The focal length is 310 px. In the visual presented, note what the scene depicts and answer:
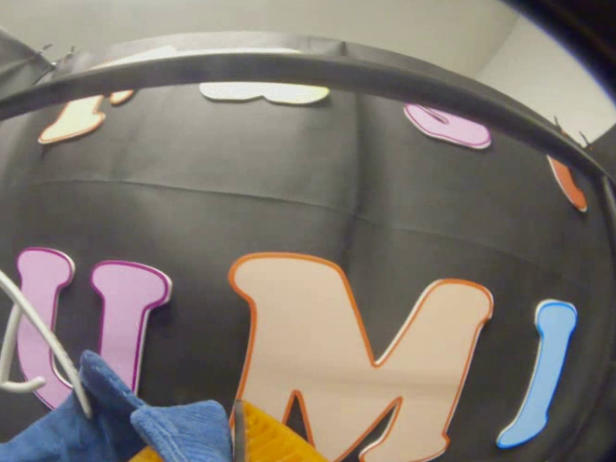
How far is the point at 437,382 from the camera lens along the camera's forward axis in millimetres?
295

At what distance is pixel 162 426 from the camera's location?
0.244ft

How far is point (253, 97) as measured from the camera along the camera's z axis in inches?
18.54

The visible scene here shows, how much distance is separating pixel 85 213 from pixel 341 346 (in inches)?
15.88

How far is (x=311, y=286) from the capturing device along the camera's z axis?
30.8cm

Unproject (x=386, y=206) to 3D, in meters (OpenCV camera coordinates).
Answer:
(0.107, -0.040, 0.393)

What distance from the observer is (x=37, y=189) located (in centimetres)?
35.9

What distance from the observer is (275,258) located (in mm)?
313

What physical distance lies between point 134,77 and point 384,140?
1.365ft

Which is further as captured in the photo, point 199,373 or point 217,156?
point 217,156

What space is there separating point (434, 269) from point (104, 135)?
22.24 inches

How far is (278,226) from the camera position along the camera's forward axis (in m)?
0.362

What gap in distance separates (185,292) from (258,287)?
3.63 inches

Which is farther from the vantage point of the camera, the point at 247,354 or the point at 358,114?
the point at 358,114

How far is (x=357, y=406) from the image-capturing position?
277mm

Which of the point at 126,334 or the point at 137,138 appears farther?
the point at 137,138

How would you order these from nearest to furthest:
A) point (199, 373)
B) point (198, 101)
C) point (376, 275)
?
point (199, 373), point (376, 275), point (198, 101)

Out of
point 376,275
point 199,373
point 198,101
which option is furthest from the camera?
point 198,101

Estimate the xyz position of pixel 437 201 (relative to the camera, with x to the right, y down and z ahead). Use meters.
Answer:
(0.193, -0.055, 0.410)

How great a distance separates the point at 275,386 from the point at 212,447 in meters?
0.224

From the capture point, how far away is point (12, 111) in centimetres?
8.9

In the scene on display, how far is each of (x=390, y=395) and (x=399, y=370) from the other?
0.114 feet

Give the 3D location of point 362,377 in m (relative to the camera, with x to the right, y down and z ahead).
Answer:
(0.070, 0.174, 0.287)
